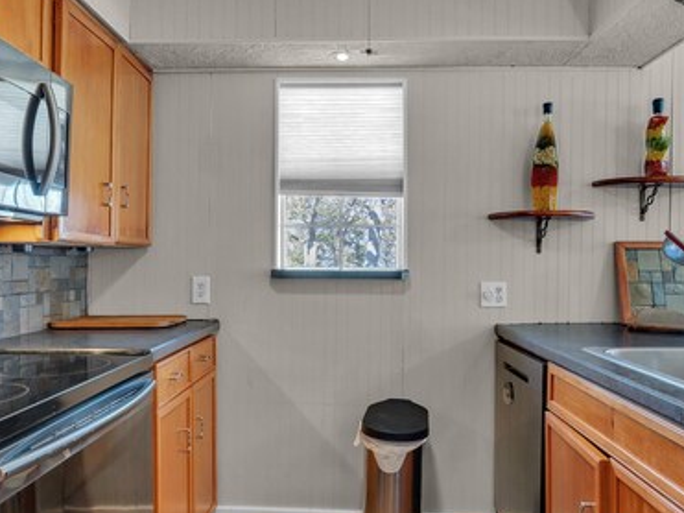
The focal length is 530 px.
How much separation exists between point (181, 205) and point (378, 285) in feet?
3.29

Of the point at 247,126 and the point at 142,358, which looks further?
the point at 247,126

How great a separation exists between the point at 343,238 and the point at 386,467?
41.6 inches

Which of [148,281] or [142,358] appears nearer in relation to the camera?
[142,358]

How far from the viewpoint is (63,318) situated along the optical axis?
231 cm

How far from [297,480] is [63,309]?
1.31m

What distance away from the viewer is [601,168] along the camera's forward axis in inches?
97.3

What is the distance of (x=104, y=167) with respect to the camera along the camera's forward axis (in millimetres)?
2056

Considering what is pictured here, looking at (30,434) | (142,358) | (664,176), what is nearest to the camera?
(30,434)

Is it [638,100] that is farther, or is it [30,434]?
[638,100]

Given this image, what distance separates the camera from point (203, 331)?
2218mm

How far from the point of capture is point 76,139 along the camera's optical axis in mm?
1857

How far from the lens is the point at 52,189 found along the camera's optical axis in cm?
165

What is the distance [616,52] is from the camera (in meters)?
2.32

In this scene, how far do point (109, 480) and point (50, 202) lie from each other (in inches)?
34.0

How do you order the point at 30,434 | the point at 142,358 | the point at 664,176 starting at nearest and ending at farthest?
the point at 30,434 → the point at 142,358 → the point at 664,176

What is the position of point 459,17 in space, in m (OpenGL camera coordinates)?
(0.48, 0.96, -2.22)

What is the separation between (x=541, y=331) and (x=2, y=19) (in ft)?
6.99

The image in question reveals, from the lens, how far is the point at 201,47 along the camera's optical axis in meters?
2.31

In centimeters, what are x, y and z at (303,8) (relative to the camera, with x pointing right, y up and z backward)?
(-16, 102, -225)

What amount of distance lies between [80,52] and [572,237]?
2150 millimetres

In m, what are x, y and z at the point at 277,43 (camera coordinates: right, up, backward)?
(-0.27, 0.88, -2.27)

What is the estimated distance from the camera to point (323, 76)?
2.52 metres
